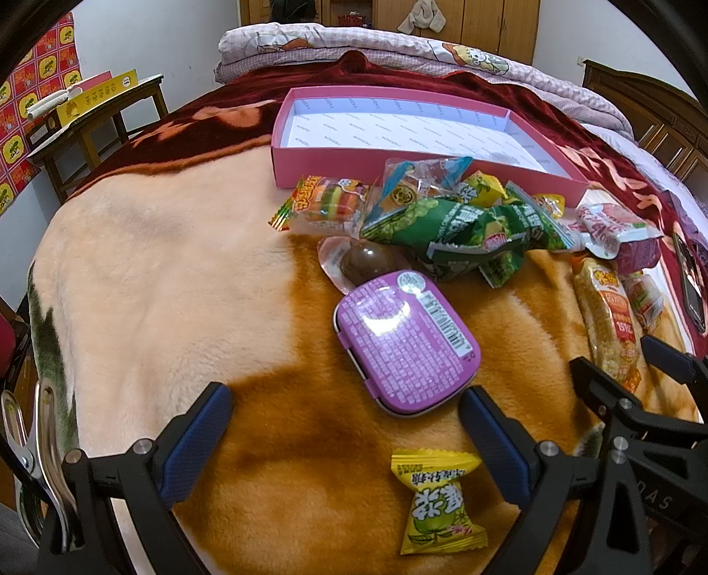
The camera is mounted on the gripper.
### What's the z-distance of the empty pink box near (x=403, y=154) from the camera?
6.6 inches

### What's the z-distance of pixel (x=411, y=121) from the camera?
10.9 inches

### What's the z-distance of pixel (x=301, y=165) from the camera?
6.7 inches

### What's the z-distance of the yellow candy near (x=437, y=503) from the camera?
2.7 inches

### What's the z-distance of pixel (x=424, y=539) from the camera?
2.5 inches

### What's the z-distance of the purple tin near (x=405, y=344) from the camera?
4.1 inches

